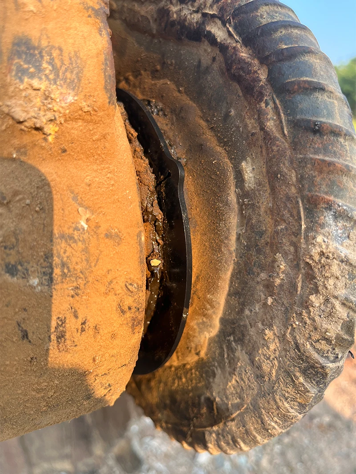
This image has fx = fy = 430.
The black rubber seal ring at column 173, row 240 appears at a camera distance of 65.5 cm.
